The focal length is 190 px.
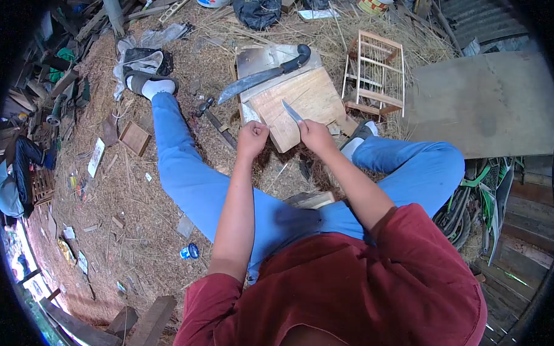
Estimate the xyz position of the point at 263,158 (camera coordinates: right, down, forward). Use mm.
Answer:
(-55, -58, 748)

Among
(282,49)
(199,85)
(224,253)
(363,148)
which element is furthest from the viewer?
(199,85)

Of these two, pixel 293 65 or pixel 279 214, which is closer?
pixel 279 214

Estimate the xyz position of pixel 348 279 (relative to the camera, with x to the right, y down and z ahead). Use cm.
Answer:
(9.0, 13.5, 19.6)

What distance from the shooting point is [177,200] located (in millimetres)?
462

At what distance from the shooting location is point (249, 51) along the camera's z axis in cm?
51.6

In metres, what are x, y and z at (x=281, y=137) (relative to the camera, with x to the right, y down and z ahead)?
(0.012, -0.105, 0.554)

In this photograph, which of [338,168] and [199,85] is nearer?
[338,168]

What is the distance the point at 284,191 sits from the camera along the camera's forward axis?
753 mm

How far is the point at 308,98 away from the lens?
0.562 m

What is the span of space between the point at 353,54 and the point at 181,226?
1.167 meters

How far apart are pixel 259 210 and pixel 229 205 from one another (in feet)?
0.270

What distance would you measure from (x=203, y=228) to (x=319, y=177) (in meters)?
0.499

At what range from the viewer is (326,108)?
1.948 feet

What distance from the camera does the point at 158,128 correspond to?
54.6 cm

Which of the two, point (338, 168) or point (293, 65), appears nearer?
point (338, 168)

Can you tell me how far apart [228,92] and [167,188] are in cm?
33.5

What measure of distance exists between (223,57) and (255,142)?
529 millimetres

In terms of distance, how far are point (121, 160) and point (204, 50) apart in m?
0.669

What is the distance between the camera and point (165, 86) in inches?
24.80

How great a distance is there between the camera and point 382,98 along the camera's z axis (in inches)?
22.86

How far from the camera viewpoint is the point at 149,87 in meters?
0.608

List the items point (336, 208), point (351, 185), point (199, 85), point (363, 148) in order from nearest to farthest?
point (351, 185) → point (336, 208) → point (363, 148) → point (199, 85)
